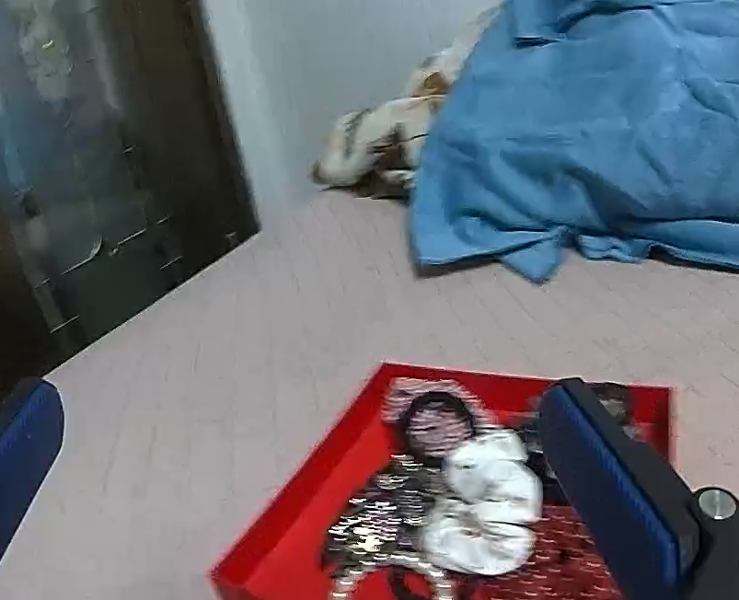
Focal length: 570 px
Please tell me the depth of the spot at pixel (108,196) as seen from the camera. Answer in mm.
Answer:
That's 1019 millimetres.
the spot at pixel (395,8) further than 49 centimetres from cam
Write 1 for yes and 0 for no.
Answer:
1
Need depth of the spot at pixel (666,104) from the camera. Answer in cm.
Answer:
About 59.3 centimetres.
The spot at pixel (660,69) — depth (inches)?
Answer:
Looks like 24.5 inches.
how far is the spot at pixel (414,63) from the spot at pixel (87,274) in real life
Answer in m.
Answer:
Approximately 0.770 metres.
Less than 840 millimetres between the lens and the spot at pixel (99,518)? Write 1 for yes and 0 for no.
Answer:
1
